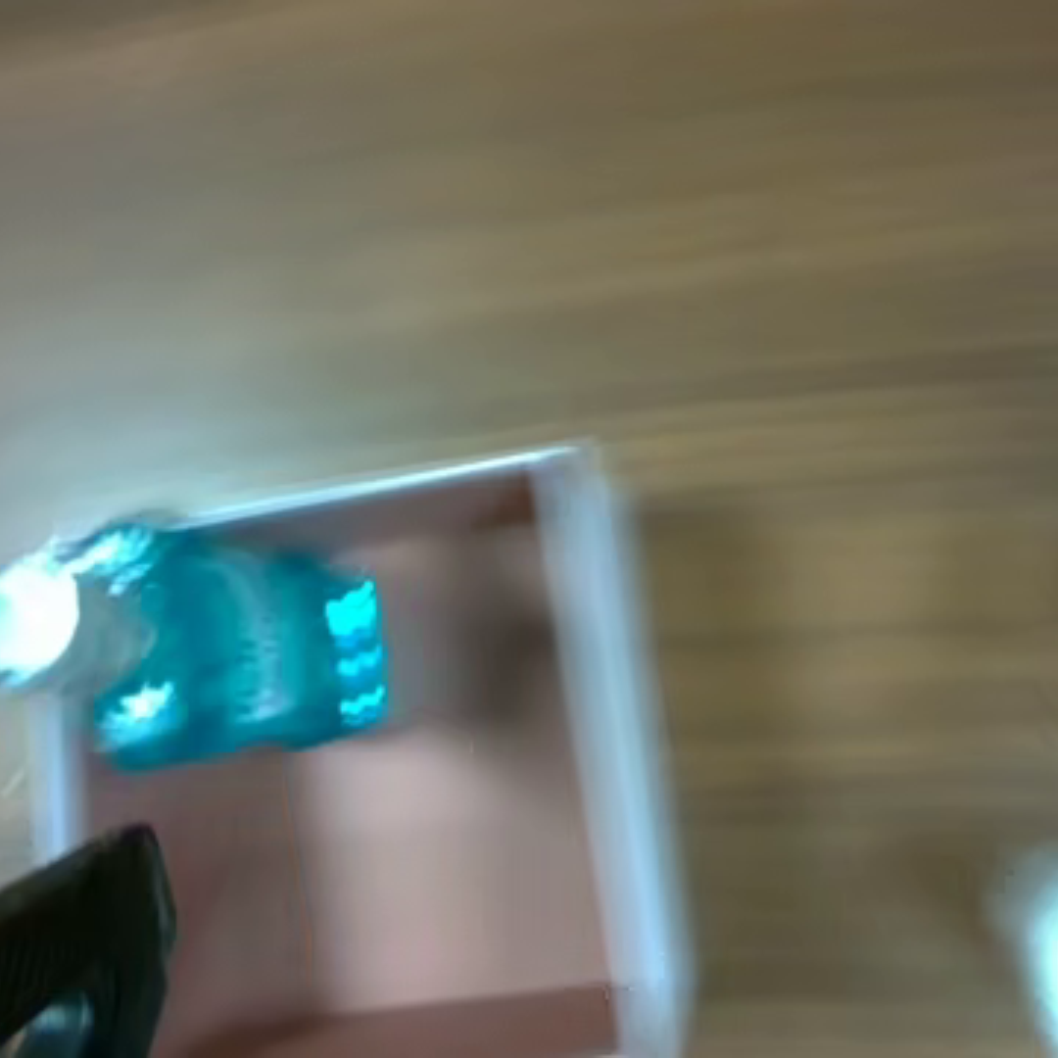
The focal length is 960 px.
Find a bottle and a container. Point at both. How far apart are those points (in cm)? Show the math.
Bottle: pixel (210, 636), depth ≈ 27.8 cm
Container: pixel (427, 865), depth ≈ 38.1 cm
Offset across the image ≈ 11.1 cm
Depth offset = 38.1 - 27.8 = 10.3 cm
Distance = √(offset across the image² + depth offset²) = √(11.1² + 10.3²) = 15.1 cm
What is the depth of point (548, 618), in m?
0.391
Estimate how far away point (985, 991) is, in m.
0.348
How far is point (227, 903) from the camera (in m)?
0.388
